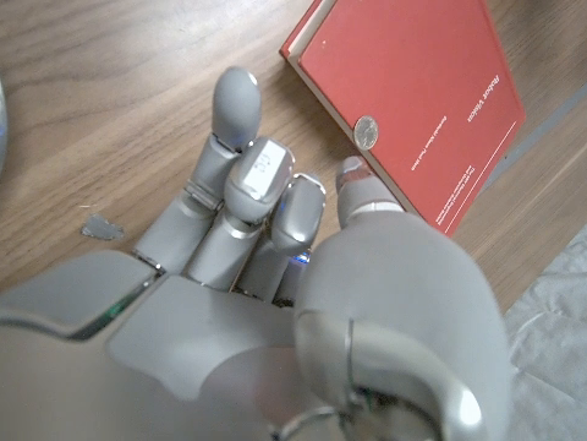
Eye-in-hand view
Q: distance from camera to the small silver coin at x=366, y=130, in mm? Number only.
A: 212
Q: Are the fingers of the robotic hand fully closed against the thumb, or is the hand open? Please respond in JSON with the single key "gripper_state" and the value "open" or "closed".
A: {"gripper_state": "open"}
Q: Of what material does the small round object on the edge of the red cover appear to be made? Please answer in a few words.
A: Silver-coloured metal
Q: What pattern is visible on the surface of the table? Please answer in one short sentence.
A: The surface of the table displays a brown wood-grain pattern.
